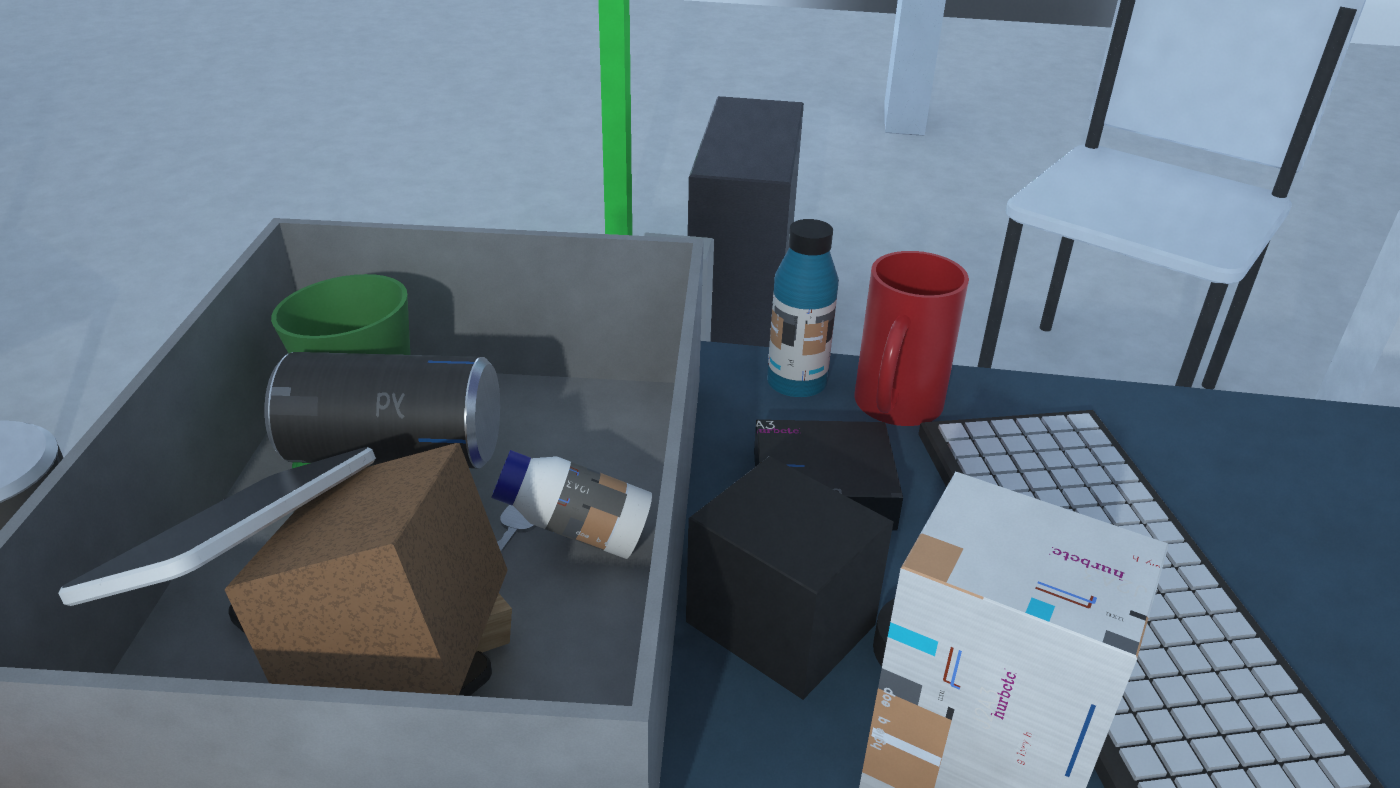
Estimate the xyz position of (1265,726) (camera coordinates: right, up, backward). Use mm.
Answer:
(286, -168, -532)

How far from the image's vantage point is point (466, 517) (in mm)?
523

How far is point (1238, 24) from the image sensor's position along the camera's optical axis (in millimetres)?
1988

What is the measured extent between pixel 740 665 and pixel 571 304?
299 mm

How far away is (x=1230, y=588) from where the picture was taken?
0.614 m

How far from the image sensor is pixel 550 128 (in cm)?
348.6

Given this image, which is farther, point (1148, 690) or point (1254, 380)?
point (1254, 380)

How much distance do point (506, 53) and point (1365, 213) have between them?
3.003 m

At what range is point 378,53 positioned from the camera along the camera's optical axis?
406.7 cm

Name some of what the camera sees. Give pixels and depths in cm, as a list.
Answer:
- can [381, 405]: 59.4 cm

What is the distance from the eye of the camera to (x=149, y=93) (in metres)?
3.654

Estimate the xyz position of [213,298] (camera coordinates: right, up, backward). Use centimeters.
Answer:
(-29.7, 5.8, -64.3)

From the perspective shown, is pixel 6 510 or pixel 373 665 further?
pixel 6 510

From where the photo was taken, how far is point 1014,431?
0.727m

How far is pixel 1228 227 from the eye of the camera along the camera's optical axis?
6.413 feet

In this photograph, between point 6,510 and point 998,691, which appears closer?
point 998,691

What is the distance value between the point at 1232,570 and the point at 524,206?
2.577m

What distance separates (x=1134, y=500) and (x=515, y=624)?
394 mm
